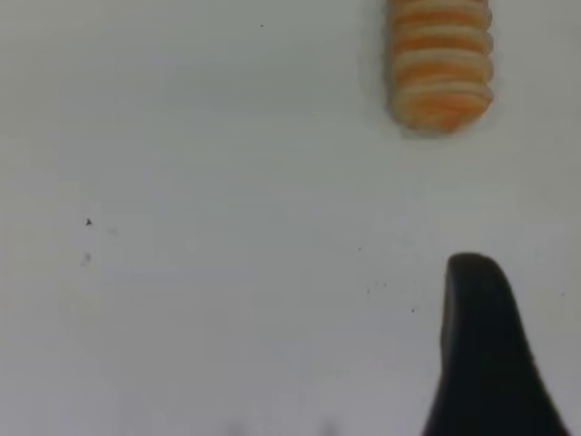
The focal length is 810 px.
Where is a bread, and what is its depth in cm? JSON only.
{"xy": [440, 41], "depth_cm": 48.6}
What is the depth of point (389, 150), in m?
0.499
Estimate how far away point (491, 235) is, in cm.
48.2
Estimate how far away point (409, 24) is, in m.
0.498
